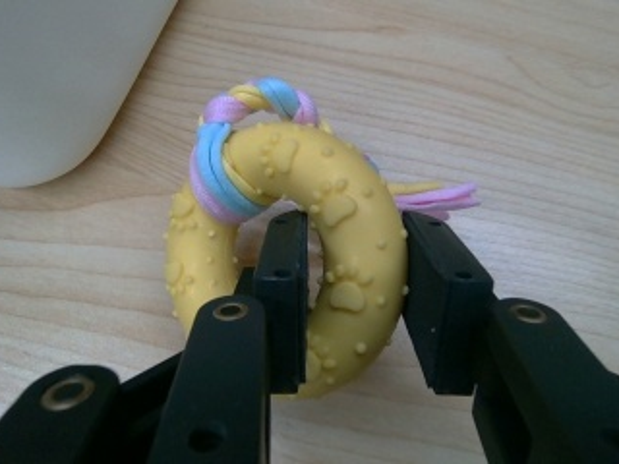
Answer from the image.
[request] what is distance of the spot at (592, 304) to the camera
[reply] I'd say 13.7 centimetres.
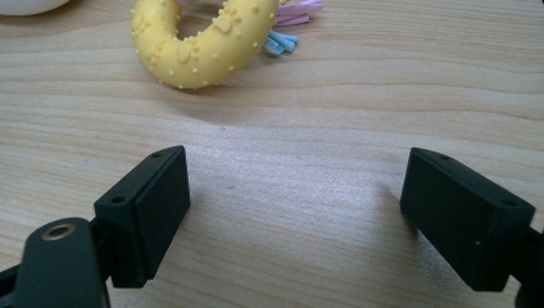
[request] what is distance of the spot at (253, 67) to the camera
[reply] I'd say 13.2 centimetres.
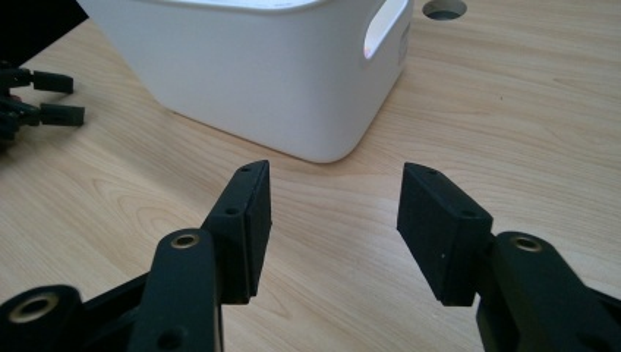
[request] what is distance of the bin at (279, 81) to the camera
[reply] I'd say 20.1 centimetres.
